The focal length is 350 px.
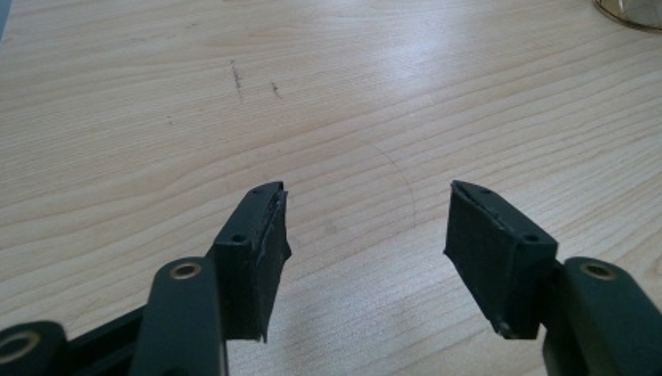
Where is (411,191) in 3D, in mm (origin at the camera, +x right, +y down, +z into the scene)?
(39, 2, 167)

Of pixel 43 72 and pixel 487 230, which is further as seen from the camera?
pixel 43 72

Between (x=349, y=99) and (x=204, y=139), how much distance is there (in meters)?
0.086

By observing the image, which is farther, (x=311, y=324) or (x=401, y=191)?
(x=401, y=191)

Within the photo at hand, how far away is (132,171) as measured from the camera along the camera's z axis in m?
0.180

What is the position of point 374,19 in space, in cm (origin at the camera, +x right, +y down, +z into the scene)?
(3.2, -12.3, 25.2)

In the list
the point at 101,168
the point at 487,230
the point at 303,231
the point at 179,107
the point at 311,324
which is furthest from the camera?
the point at 179,107

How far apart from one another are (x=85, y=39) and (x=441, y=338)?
30.1 centimetres

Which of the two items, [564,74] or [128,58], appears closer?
[564,74]

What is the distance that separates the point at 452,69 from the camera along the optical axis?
0.715ft

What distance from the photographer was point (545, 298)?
0.071m

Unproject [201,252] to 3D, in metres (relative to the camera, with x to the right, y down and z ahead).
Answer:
(-0.057, 0.028, 0.152)

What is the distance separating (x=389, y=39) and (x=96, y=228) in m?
0.208

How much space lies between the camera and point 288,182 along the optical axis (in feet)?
0.565

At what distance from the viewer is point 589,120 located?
0.623 ft

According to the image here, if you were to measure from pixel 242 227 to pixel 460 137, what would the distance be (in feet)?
0.472

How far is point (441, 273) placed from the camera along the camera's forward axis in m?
0.144

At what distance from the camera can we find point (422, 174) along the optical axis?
0.173 m

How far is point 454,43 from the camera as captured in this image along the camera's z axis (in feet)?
0.764

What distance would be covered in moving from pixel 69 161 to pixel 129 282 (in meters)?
0.087

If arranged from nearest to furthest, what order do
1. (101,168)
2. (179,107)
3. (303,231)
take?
1. (303,231)
2. (101,168)
3. (179,107)

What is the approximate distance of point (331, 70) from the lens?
22.0 cm

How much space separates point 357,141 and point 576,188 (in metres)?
0.109
